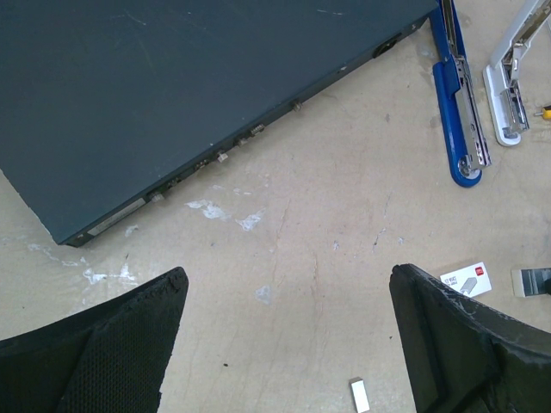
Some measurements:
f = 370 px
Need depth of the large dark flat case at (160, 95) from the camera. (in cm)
32.9 centimetres
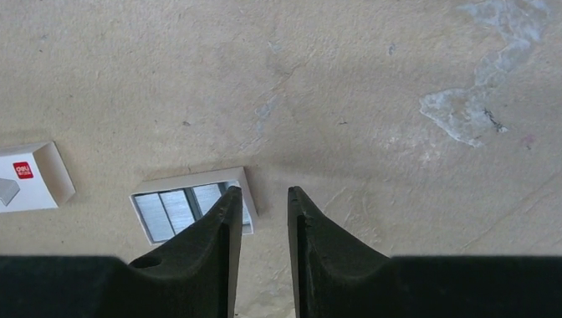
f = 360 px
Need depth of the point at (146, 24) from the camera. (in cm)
14.6 centimetres
